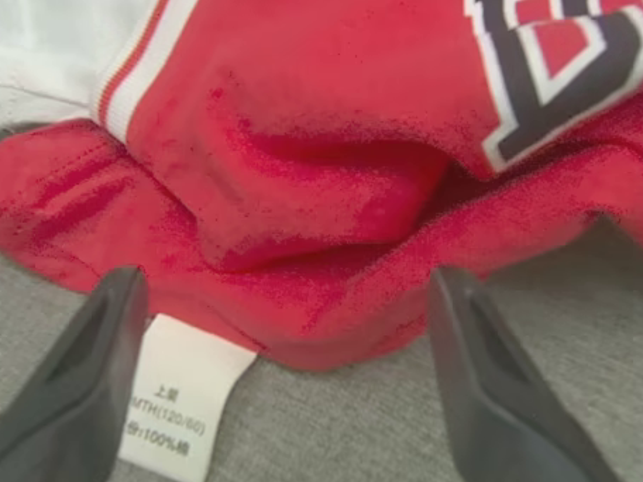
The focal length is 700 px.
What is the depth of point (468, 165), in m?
0.115
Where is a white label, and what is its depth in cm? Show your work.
Position in the image: (188, 372)
Opposite edges: (150, 469), (206, 331)
Size in pixels = √((206 − 150)² + (469 − 331)²) = 149 px
Actual size ≈ 3.0 cm
Distance from the camera = focal length × actual size / size in pixels = 700 × 3.0 / 149 = 14.1 cm
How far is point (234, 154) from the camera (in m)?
0.135
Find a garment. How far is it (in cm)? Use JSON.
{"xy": [325, 119], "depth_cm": 12.3}
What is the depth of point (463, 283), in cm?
9.7
